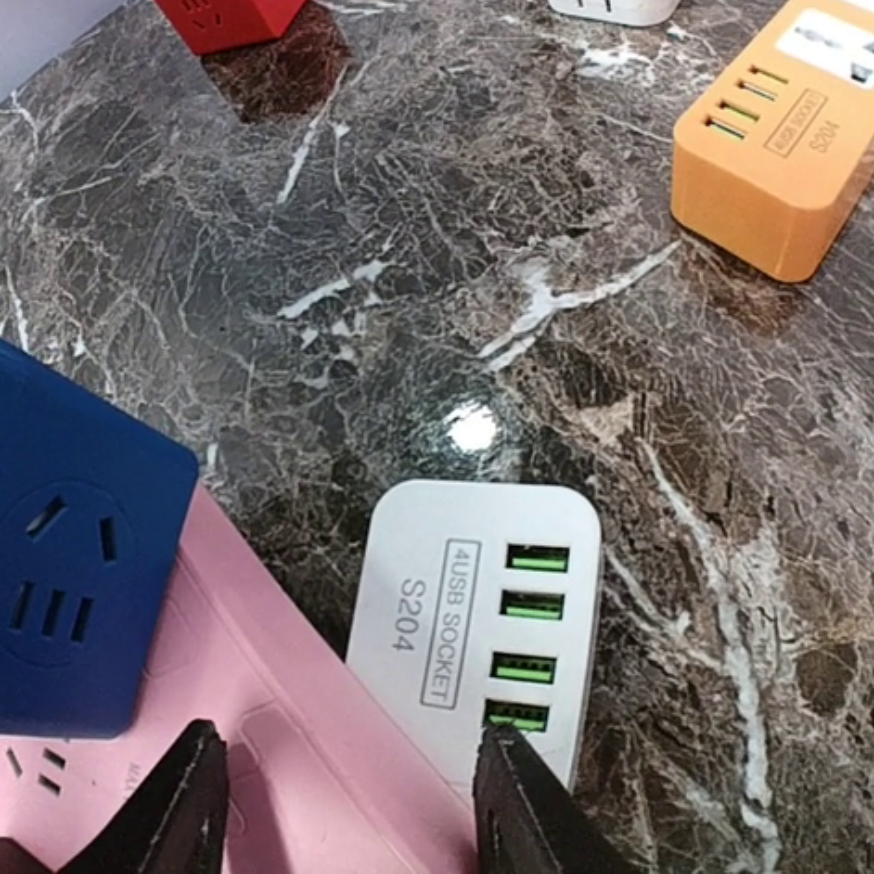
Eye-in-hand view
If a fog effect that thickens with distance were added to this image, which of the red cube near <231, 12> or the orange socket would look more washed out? the red cube
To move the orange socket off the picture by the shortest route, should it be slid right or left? right
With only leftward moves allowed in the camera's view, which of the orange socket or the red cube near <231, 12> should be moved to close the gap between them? the orange socket
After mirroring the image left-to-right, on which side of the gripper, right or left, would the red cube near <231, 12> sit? right
